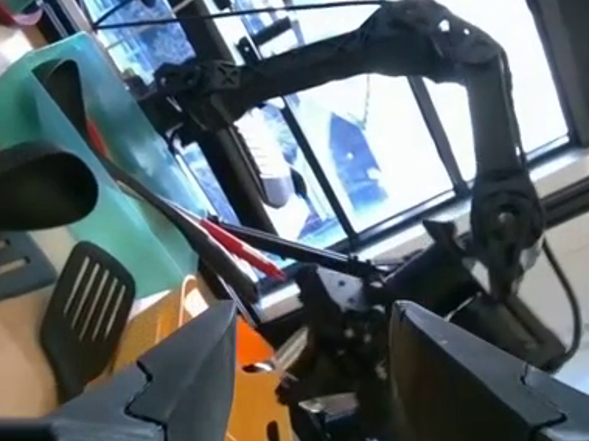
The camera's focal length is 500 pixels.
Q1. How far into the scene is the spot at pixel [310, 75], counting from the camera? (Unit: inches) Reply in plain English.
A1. Relative to the camera, the spot at pixel [310, 75] sits at a depth of 24.2 in.

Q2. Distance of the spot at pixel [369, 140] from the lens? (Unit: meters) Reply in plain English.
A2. The spot at pixel [369, 140] appears at a camera distance of 3.668 m.

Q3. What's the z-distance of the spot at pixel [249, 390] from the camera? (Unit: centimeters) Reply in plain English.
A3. The distance from the camera to the spot at pixel [249, 390] is 54.7 cm.

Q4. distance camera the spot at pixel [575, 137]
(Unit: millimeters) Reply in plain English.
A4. The z-distance from the camera to the spot at pixel [575, 137] is 3467 mm.

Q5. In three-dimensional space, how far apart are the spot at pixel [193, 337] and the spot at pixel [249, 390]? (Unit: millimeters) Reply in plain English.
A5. The spot at pixel [249, 390] lies at a distance from the spot at pixel [193, 337] of about 495 mm.

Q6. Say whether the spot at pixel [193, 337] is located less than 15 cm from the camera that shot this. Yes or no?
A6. yes

